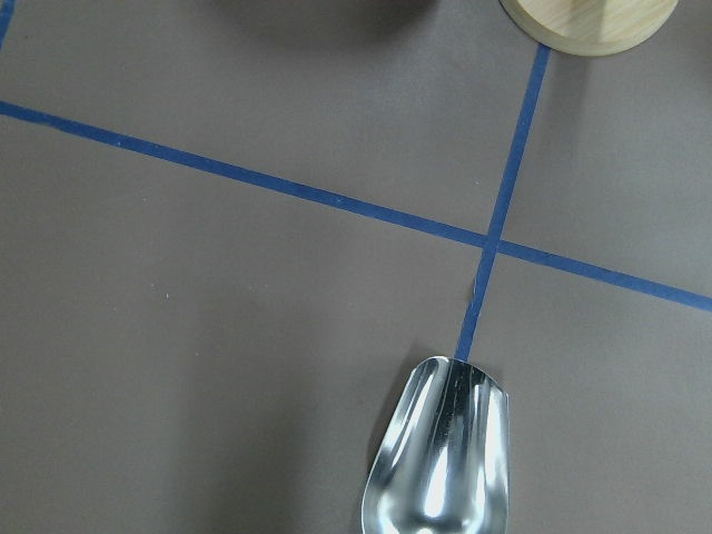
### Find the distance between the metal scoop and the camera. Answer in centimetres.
35.1

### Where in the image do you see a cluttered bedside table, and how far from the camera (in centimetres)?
not in this picture

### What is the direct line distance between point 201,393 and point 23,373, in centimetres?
13.0

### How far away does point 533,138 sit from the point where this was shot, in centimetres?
39.0

